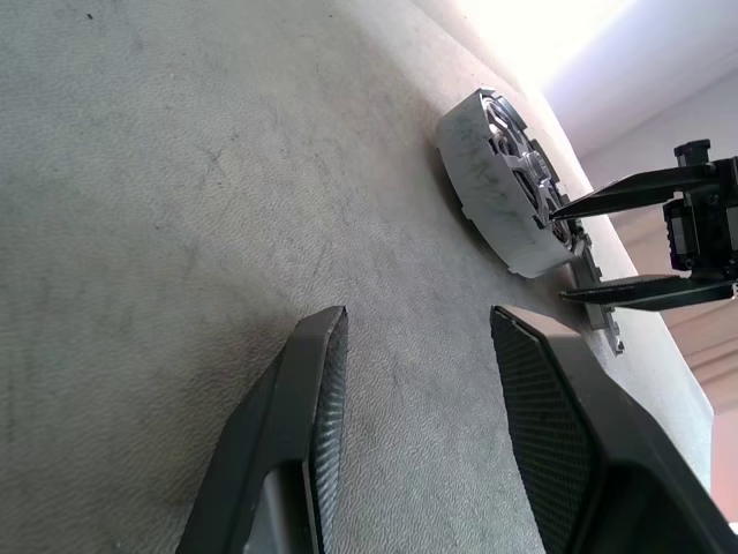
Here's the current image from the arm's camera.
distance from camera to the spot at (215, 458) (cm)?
7.0
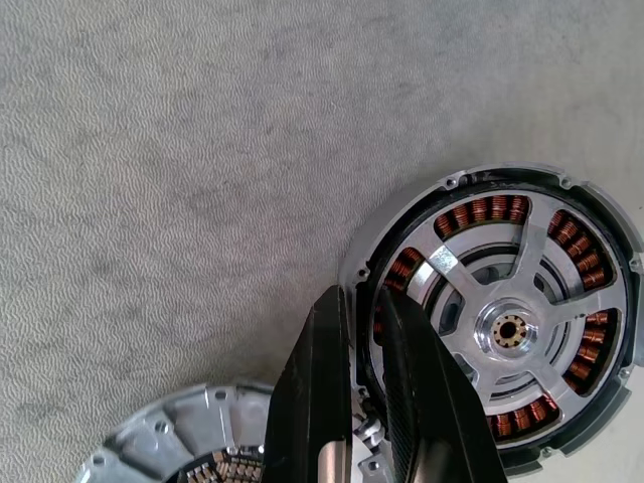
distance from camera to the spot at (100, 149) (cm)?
10.0
